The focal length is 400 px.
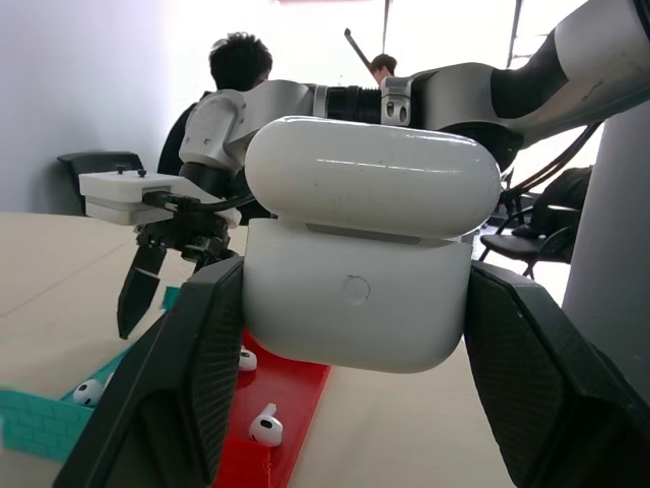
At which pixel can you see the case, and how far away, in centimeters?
[356,295], 8.5 centimeters

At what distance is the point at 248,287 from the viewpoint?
0.296 ft

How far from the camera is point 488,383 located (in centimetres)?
8.2

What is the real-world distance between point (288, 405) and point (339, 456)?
51 mm

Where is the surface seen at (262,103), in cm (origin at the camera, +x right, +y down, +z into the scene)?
(-4.7, -11.3, 31.6)

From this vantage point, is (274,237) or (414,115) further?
(414,115)

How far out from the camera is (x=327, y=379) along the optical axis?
0.974 ft

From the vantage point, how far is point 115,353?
0.300 meters

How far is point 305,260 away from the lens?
86 millimetres

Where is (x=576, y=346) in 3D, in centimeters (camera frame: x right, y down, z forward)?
(4.0, 1.6, 6.2)

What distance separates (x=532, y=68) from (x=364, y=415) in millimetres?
260

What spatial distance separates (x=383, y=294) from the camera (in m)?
0.084

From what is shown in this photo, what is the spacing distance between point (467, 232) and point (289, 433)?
19.9 cm

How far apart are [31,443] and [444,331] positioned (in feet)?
0.767

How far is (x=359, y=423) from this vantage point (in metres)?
0.253

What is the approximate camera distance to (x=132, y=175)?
26.5 centimetres

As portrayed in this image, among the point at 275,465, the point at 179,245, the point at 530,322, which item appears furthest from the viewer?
the point at 179,245

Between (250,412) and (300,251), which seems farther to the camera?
(250,412)
